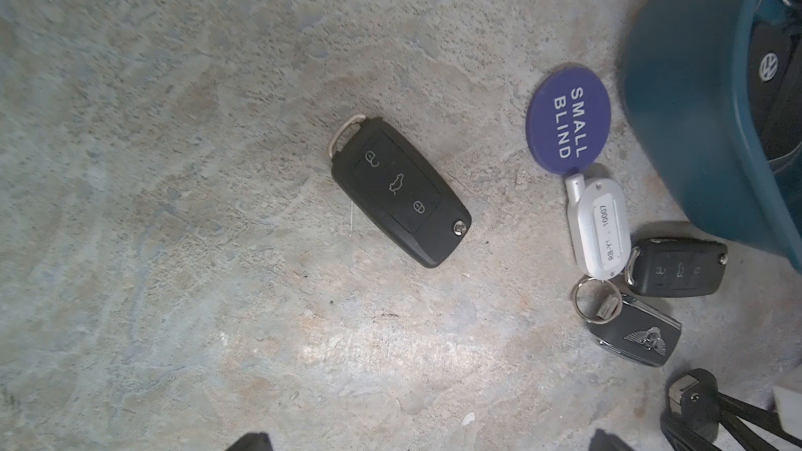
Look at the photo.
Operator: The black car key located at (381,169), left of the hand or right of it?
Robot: That's left.
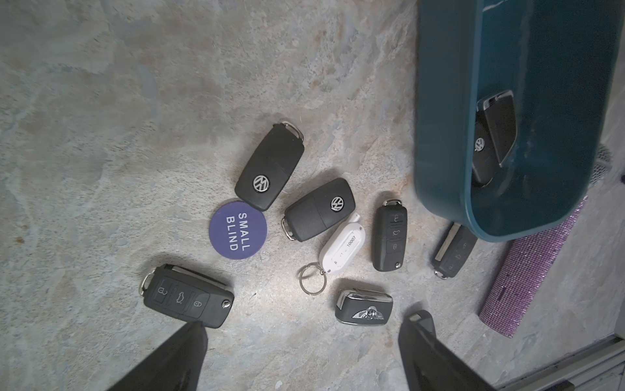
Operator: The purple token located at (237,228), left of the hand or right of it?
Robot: That's left.
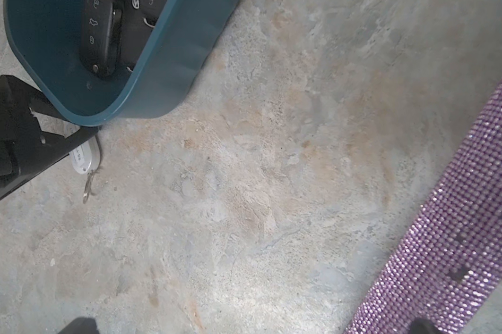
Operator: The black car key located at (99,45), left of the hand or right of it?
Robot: That's left.
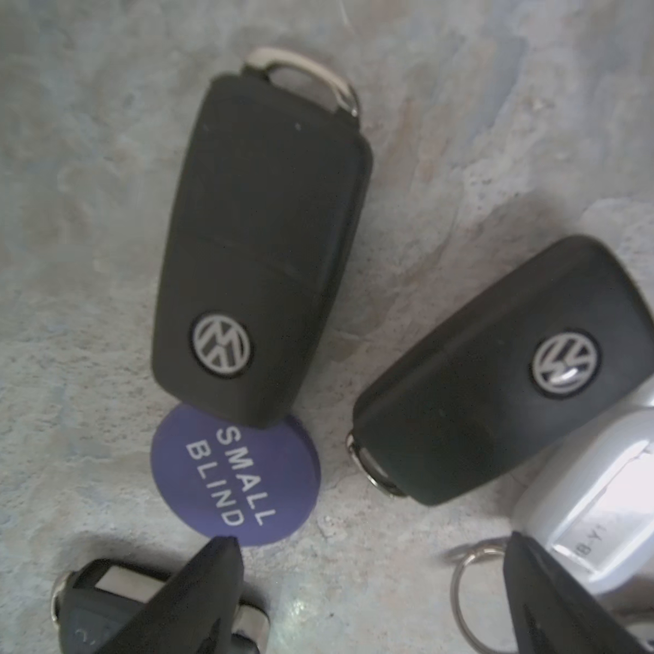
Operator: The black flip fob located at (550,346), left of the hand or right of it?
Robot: That's right.
